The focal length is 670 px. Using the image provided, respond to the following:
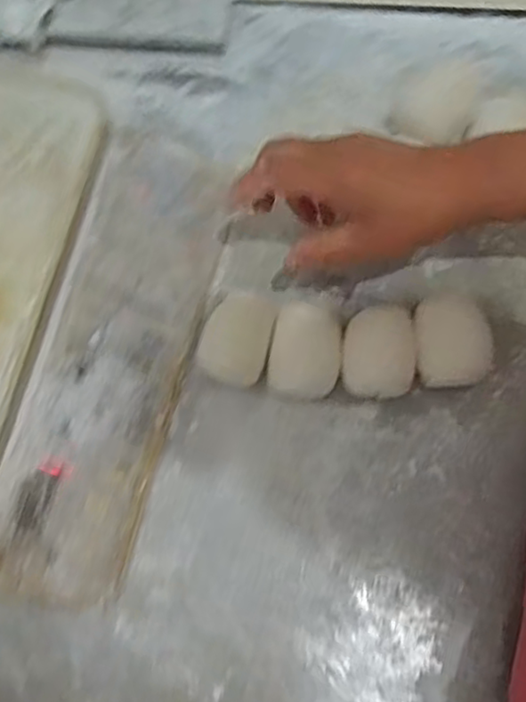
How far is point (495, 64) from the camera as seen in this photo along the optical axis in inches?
21.25

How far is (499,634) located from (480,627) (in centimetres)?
1.3

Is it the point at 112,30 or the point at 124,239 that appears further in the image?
the point at 112,30

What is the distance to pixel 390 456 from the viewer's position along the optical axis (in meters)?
0.470

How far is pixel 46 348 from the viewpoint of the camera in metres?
0.435

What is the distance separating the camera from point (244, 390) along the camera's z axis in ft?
1.586

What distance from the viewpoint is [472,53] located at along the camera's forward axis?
544 mm

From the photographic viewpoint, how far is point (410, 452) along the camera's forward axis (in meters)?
0.469

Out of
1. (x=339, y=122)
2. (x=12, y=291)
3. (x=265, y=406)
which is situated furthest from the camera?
(x=339, y=122)

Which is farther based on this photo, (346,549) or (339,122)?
(339,122)

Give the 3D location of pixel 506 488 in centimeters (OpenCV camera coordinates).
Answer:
(16.6, 9.3, 45.5)

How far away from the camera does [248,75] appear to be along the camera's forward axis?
1.848 feet

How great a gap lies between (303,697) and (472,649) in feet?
0.380

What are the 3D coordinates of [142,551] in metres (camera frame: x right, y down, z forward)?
(-0.085, 0.142, 0.477)

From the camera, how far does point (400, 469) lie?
46.8 cm

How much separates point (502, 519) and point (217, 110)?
1.257ft

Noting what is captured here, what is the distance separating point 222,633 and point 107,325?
224 millimetres

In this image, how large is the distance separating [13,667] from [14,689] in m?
0.014

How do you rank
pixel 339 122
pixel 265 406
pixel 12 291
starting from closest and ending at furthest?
pixel 12 291, pixel 265 406, pixel 339 122

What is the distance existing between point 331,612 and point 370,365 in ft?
0.556

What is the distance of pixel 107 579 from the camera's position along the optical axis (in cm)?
46.2

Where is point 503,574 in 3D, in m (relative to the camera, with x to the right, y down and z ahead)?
(0.160, 0.149, 0.445)

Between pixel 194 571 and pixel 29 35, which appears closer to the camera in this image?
pixel 194 571
